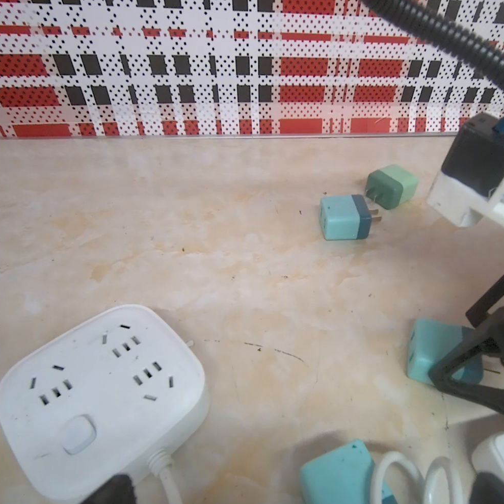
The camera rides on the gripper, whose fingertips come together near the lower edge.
Could you tell me the side and height adjustment to line the gripper up with the teal plug at 391,184?
Answer: Right 10.2 centimeters, up 2.4 centimeters.
For alignment with the white power strip at 102,399, what lateral step should the arm take?
Answer: Left 11.1 centimeters.
